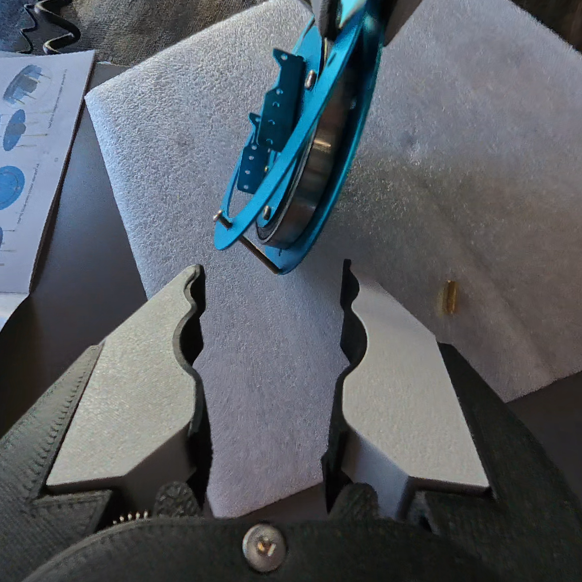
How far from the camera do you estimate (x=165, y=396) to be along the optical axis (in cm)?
7.6

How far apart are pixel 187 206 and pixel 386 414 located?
0.637 feet

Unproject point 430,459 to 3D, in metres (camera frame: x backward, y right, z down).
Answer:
(-0.066, 0.025, 0.031)

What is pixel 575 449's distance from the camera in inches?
6.27

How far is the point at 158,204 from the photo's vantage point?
23.2 cm

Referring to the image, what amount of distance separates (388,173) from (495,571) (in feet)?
0.633

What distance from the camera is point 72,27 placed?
40.2 cm

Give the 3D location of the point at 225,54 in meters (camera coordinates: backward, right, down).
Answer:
(-0.259, -0.049, -0.170)

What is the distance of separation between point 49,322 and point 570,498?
0.860 ft

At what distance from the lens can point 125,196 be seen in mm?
240

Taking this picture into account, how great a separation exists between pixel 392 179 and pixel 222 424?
0.539 feet

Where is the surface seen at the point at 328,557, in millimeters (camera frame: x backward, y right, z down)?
(-49, 5, 37)

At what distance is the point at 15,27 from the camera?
1.468 m

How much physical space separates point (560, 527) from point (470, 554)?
0.016 metres

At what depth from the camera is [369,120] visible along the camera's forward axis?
8.72 inches

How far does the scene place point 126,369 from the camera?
0.272ft

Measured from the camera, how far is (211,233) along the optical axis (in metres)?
0.220
